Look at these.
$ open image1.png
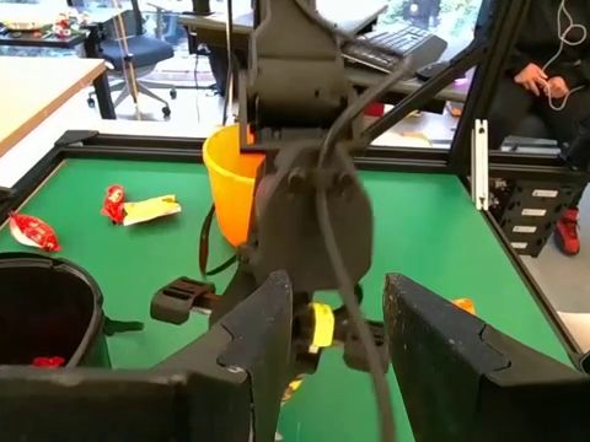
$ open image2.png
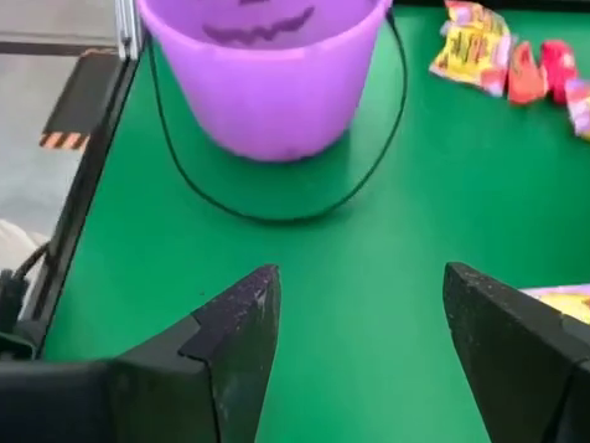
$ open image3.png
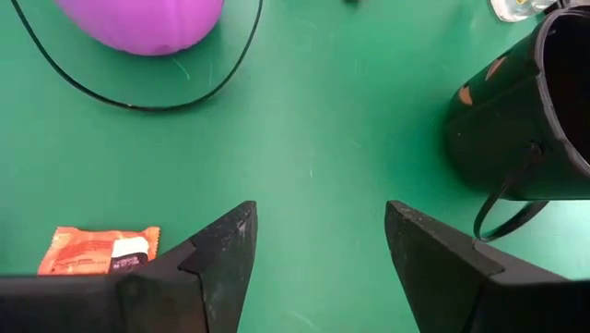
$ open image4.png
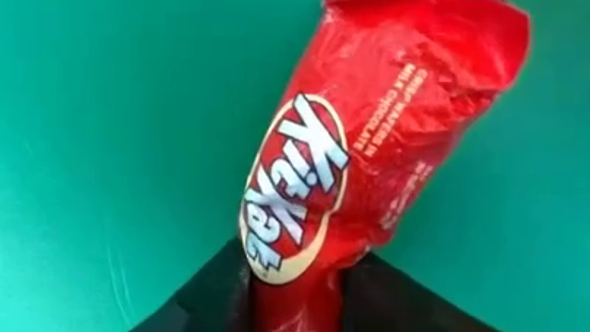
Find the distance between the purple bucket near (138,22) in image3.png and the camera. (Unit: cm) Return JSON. {"answer_cm": 22.8}
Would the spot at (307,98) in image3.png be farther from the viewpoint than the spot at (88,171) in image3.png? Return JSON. {"answer": true}
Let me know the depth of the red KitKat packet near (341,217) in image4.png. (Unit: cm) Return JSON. {"answer_cm": 8.3}
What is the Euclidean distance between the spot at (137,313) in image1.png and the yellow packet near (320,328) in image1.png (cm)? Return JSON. {"answer_cm": 27.8}
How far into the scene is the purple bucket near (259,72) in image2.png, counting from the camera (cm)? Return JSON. {"answer_cm": 23.8}
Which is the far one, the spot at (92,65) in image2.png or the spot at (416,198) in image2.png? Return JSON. {"answer": "spot at (92,65) in image2.png"}
